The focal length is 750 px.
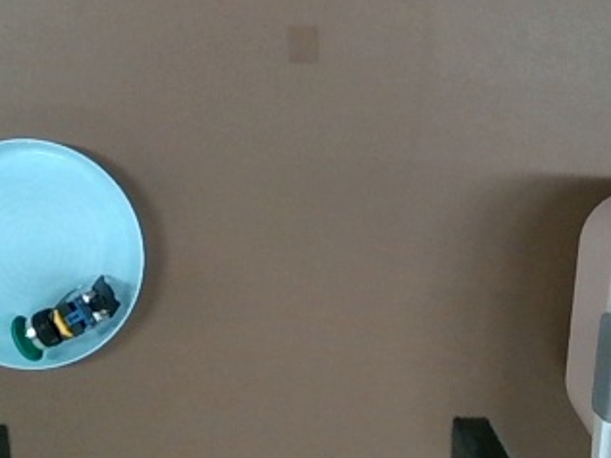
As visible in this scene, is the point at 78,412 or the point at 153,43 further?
the point at 78,412

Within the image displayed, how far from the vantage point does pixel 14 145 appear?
1.868 ft

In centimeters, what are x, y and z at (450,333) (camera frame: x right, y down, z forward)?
(11.6, 8.3, 61.8)

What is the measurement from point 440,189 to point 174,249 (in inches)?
8.57

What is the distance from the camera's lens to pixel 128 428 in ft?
2.068

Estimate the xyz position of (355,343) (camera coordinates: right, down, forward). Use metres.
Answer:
(0.040, 0.091, 0.619)

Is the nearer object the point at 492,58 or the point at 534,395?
the point at 492,58

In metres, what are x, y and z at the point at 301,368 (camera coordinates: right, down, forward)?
(-0.004, 0.112, 0.622)

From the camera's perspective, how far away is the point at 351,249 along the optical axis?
60.5 cm

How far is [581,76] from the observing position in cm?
58.1

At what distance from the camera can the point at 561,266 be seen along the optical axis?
0.609 meters

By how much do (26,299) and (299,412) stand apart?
0.241 metres

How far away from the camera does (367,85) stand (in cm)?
58.1

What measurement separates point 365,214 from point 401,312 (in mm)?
86

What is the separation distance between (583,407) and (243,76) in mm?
345

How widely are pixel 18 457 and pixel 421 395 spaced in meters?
0.338

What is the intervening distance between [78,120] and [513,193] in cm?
35.1

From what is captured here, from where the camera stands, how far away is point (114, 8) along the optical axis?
56.8 cm

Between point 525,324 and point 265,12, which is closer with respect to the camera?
point 265,12

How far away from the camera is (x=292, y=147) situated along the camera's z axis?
58.9 cm

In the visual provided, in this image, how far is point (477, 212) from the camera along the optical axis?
600 millimetres
